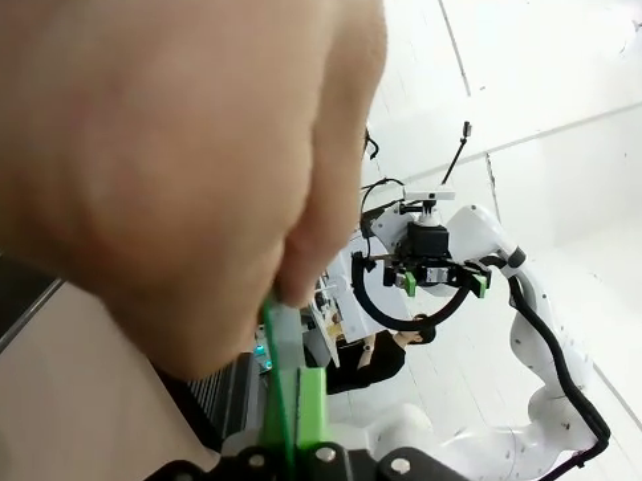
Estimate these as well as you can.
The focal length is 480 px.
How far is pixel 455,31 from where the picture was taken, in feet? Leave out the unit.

12.1

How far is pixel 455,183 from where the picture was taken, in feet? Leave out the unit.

14.2

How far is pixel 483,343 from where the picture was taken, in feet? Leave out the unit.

13.0

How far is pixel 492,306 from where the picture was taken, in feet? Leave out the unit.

14.2

